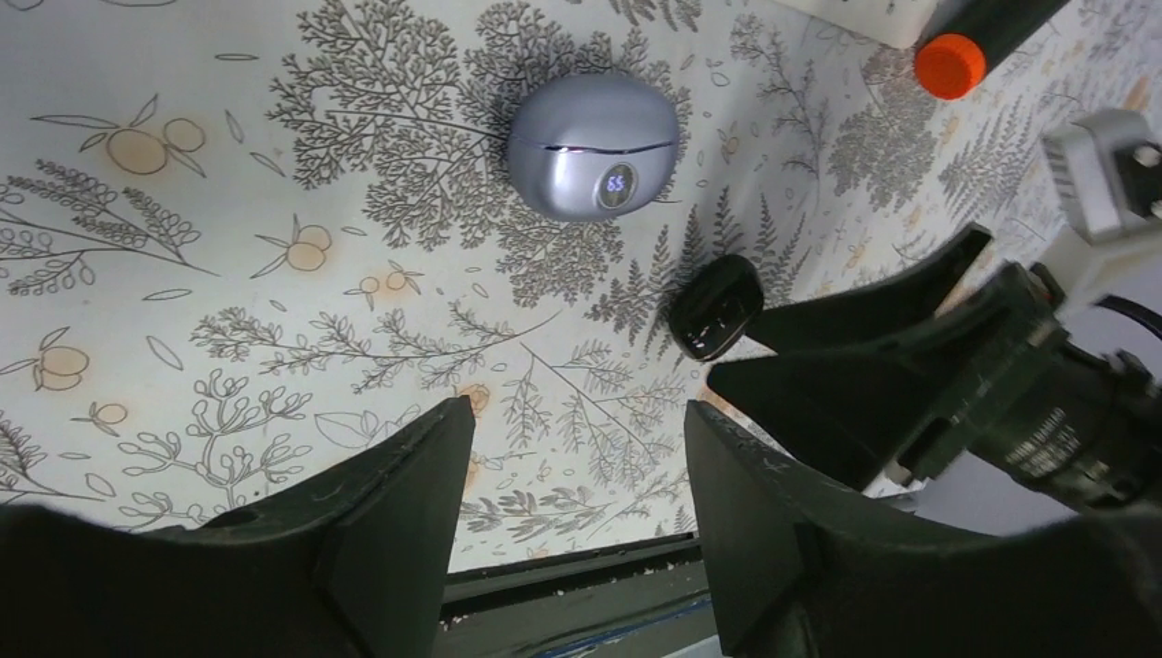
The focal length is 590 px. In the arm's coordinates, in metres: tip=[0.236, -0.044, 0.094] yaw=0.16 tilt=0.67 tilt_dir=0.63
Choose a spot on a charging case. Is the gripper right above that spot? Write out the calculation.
Charging case: pixel (595, 124)
Spot straight below the gripper: (436, 277)
Error right in the image ≈ 0.049 m
Error up in the image ≈ 0.052 m
Image right, in the arm's axes = (cos(yaw), sin(yaw)) = (cos(0.16), sin(0.16)) = (0.987, 0.159)
Image up, in the arm's axes = (-sin(yaw), cos(yaw)) = (-0.159, 0.987)
Move = error right × image right + error up × image up = 0.049 × (0.987, 0.159) + 0.052 × (-0.159, 0.987) = (0.040, 0.059) m
New position = tip + move = (0.236, -0.044) + (0.040, 0.059) = (0.276, 0.015) m
Length of the move = √(0.040² + 0.059²) = 0.071 m
Lined up (within 0.02 m)? 0.071 ≥ 0.02, so no
